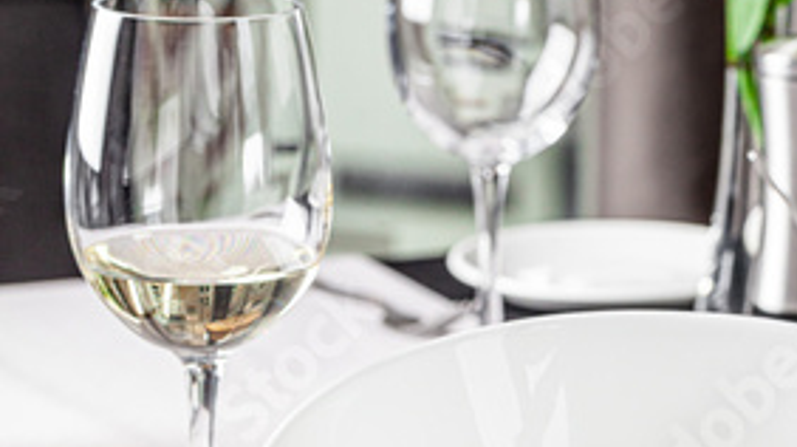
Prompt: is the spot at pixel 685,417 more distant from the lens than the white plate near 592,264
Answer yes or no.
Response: No.

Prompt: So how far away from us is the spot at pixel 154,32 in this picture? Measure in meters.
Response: It's 1.106 m away.

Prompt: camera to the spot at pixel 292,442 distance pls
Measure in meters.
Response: Its depth is about 1.096 m.

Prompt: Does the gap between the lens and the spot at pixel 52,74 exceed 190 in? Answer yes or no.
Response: No.

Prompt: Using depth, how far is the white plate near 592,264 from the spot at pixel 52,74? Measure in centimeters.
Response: The distance is about 58.8 cm.

